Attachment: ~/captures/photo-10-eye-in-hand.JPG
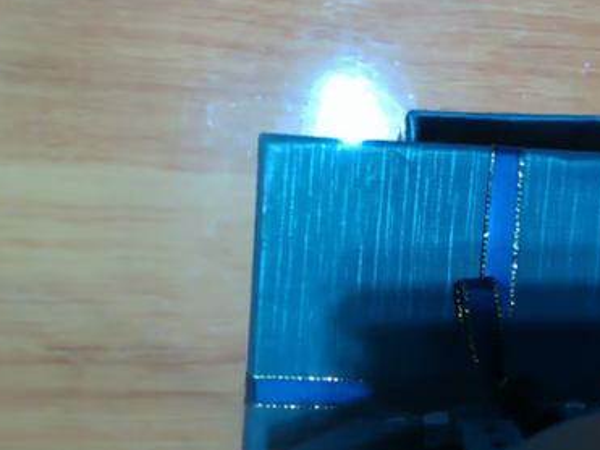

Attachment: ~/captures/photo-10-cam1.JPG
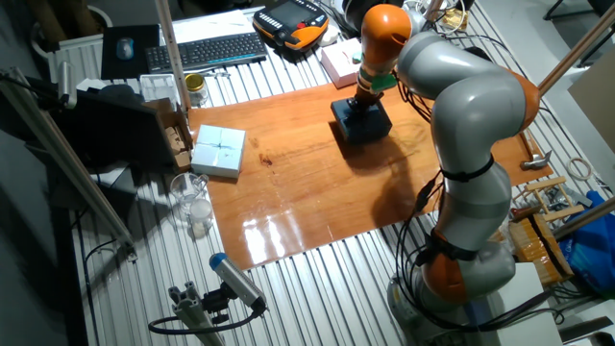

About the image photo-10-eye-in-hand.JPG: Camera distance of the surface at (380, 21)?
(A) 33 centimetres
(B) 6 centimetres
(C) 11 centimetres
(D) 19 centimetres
(A) 33 centimetres
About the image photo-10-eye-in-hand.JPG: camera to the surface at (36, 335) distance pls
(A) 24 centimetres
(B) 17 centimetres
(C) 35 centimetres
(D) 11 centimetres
(C) 35 centimetres
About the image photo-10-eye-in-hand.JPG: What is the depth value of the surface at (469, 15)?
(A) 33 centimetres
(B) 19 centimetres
(A) 33 centimetres
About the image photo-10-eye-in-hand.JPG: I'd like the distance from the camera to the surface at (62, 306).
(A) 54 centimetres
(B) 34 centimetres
(B) 34 centimetres
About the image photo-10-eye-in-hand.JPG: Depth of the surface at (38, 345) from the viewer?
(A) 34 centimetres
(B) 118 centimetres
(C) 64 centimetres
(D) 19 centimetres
(A) 34 centimetres
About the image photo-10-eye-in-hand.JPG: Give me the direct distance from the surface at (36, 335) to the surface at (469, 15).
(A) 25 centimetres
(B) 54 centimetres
(A) 25 centimetres
